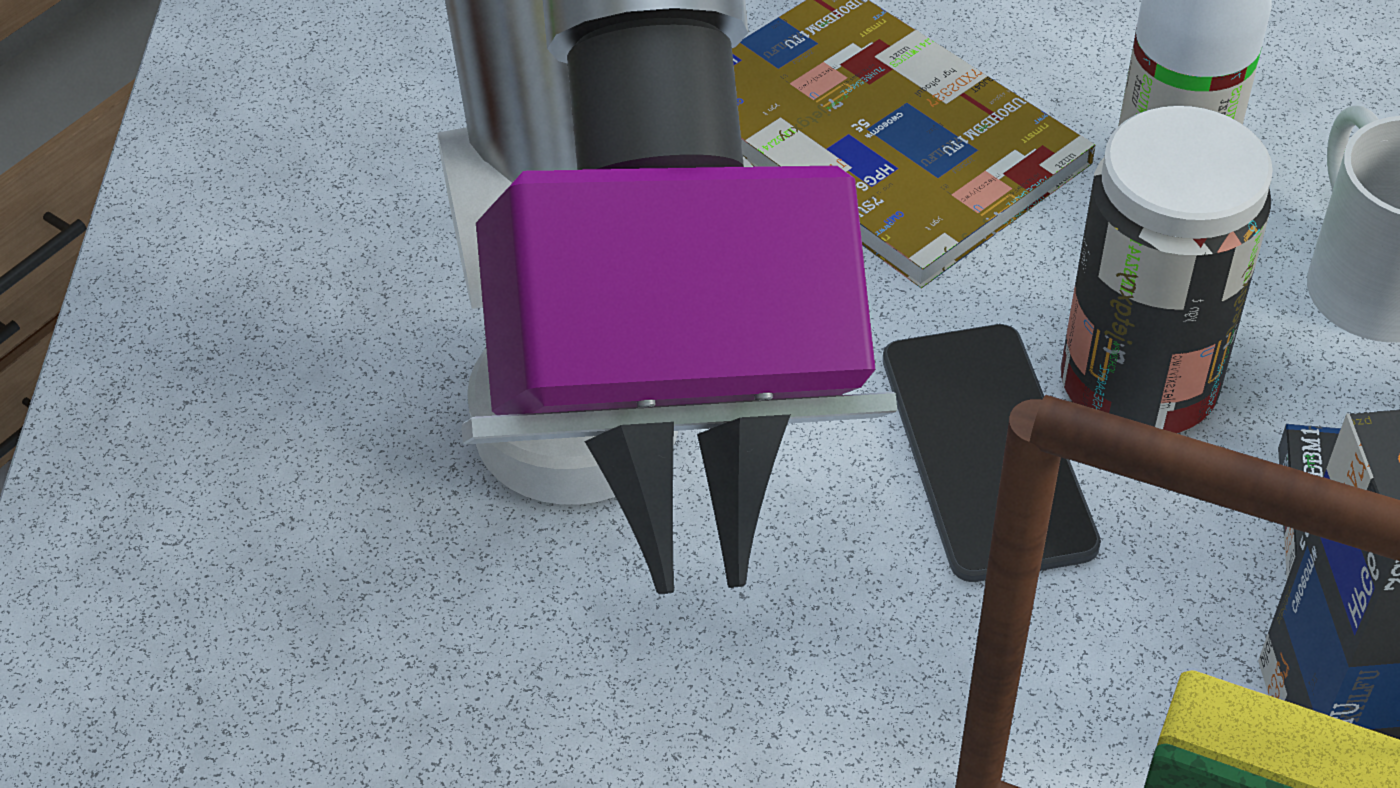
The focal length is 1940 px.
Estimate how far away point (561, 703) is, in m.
0.840
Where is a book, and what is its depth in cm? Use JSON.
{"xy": [899, 130], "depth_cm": 104.6}
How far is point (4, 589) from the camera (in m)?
0.887
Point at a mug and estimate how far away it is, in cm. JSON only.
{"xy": [1361, 228], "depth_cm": 91.8}
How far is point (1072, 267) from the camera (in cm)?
99.8
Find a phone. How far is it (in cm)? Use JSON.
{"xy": [968, 441], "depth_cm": 91.6}
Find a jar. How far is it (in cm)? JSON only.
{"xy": [1166, 265], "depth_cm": 83.0}
